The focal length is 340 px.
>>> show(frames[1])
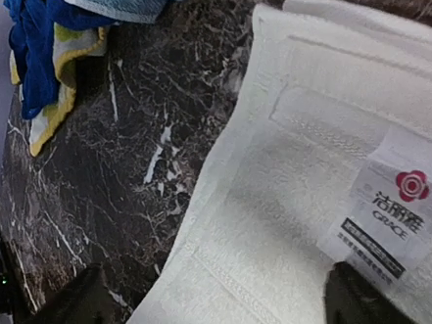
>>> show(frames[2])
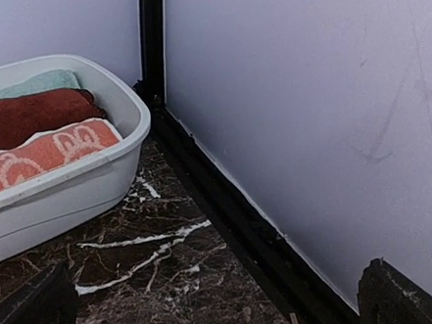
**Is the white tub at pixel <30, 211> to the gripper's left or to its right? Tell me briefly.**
Hmm, left.

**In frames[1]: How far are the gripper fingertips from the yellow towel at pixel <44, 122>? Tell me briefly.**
My estimate: 296 millimeters.

